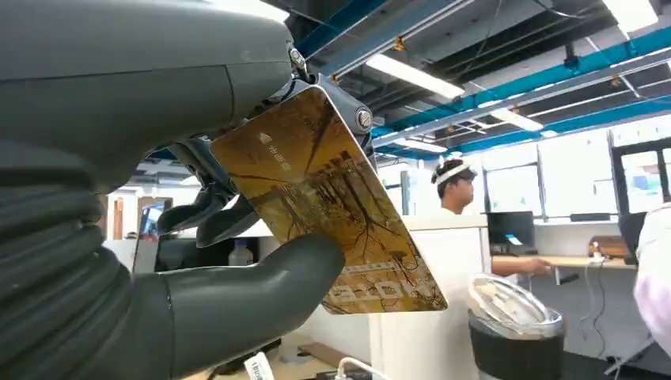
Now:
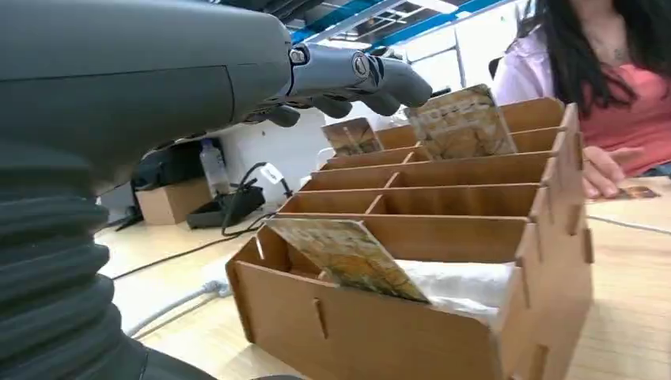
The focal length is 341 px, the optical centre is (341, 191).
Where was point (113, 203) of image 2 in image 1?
hidden
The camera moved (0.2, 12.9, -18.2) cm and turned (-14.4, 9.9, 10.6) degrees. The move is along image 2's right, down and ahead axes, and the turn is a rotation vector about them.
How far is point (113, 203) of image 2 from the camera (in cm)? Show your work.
Match in image 1: hidden, so can't triangulate
Depth ≈ 134.6 cm
